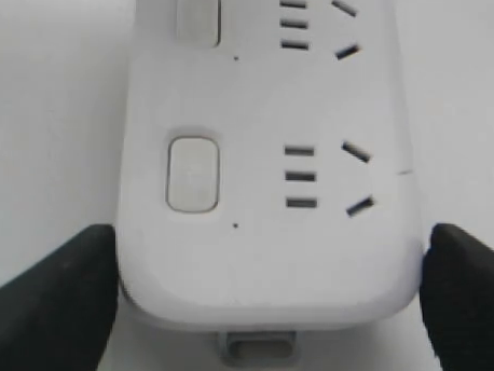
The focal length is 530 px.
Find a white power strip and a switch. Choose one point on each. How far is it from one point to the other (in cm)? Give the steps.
White power strip: pixel (266, 216), depth ≈ 10.7 cm
Switch: pixel (192, 173), depth ≈ 10.8 cm
Gap across the image ≈ 1.7 cm
Depth gap = 10.8 − 10.7 = 0.1 cm
Total distance = √(gap across the image² + depth gap²) = √(1.7² + 0.1²) = 1.7 cm
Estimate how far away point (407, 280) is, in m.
0.11
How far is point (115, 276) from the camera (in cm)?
11.5
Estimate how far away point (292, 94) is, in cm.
11.6
